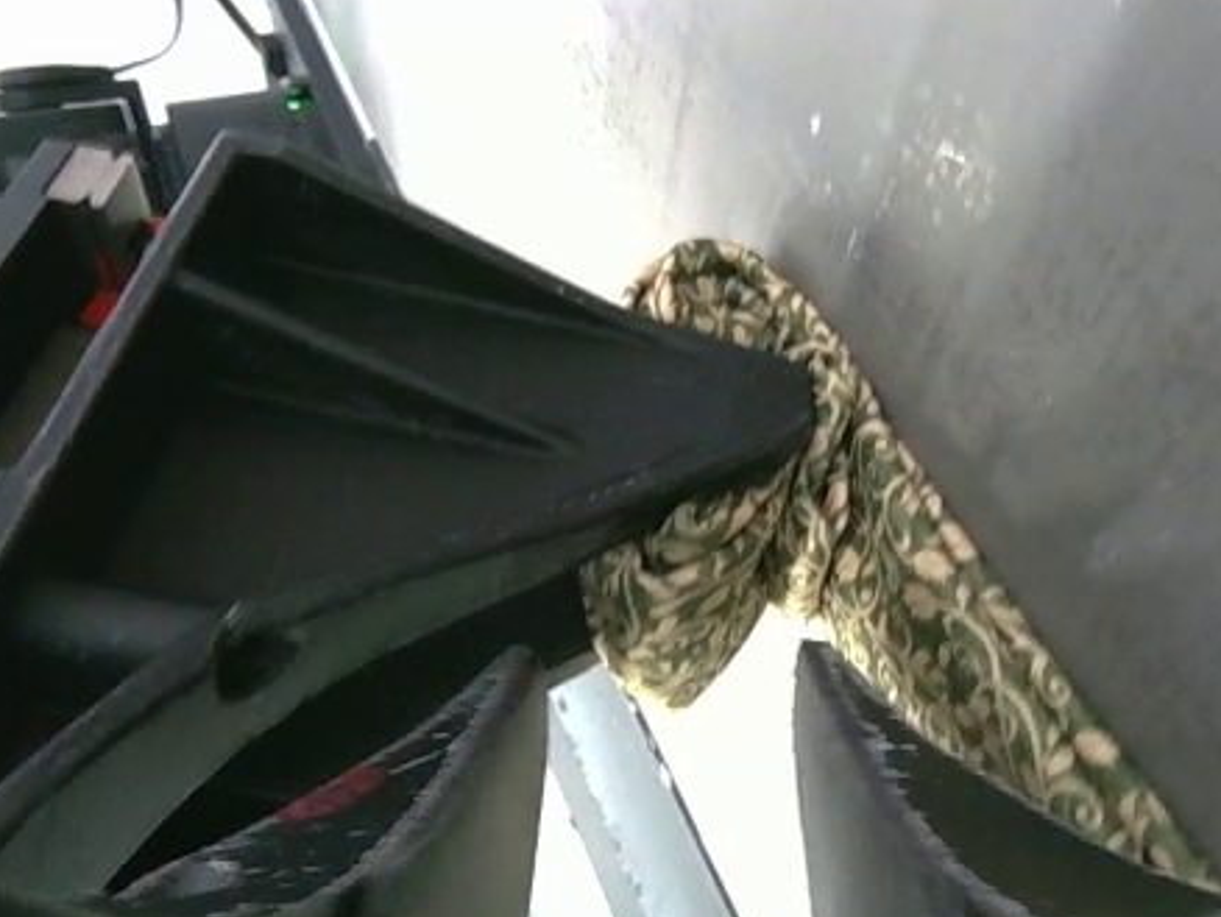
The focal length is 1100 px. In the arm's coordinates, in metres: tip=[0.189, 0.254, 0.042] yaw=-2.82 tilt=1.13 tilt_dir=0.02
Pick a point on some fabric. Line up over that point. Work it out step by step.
Fabric: pixel (843, 542)
Where the gripper would land: (732, 644)
Offset right in the image ≈ 0.002 m
Offset up in the image ≈ 0.013 m
Image right, in the arm's axes = (cos(yaw), sin(yaw)) = (cos(-2.82), sin(-2.82)) = (-0.949, -0.316)
Image up, in the arm's axes = (-sin(yaw), cos(yaw)) = (0.316, -0.949)
Move = offset right × image right + offset up × image up = 0.002 × (-0.949, -0.316) + 0.013 × (0.316, -0.949) = (0.002, -0.013) m
New position = tip + move = (0.189, 0.254) + (0.002, -0.013) = (0.191, 0.241) m
Distance to move = √(0.002² + (-0.013)²) = 0.013 m
Lined up before moving (within 0.02 m)? 0.013 < 0.02, so yes
